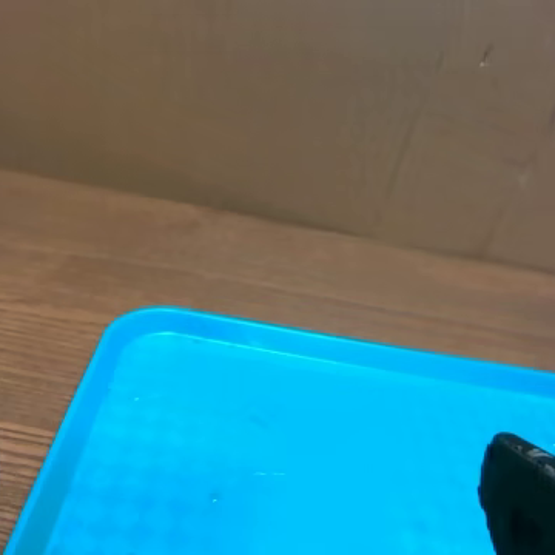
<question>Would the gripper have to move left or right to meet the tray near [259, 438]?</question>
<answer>Right</answer>
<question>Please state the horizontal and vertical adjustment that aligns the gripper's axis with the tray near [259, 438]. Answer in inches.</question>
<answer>0.5 inches to the right; 6.1 inches down</answer>
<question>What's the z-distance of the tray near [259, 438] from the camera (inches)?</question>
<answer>12.3 inches</answer>
